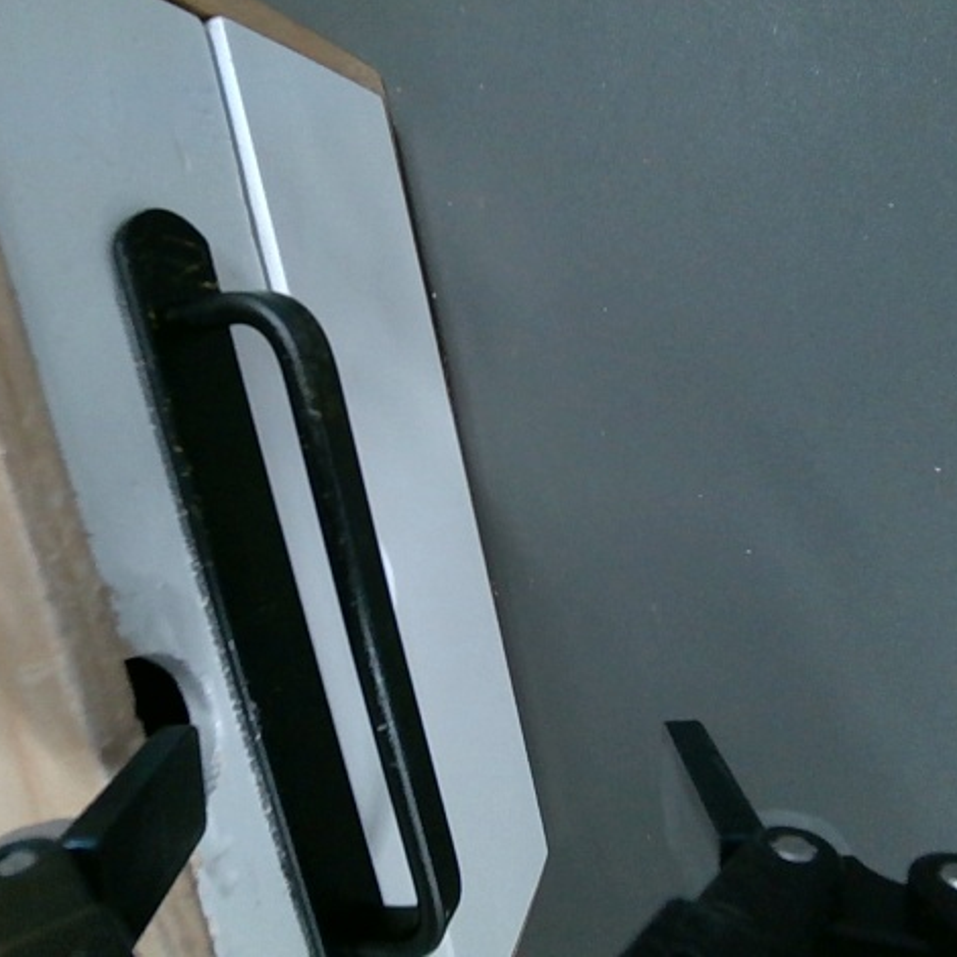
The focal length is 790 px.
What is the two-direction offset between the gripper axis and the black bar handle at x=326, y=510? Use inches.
Left 0.9 in, up 2.2 in.
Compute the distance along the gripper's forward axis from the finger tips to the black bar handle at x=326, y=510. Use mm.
Around 8 mm.
